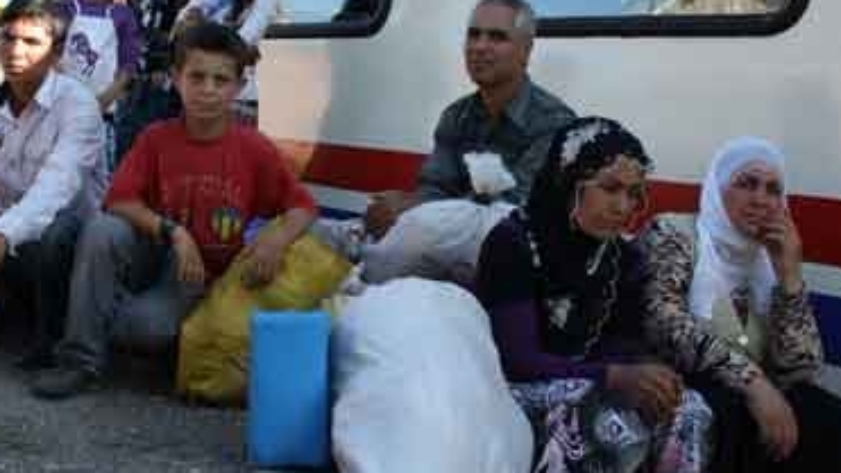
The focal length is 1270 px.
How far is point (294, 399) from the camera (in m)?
2.836
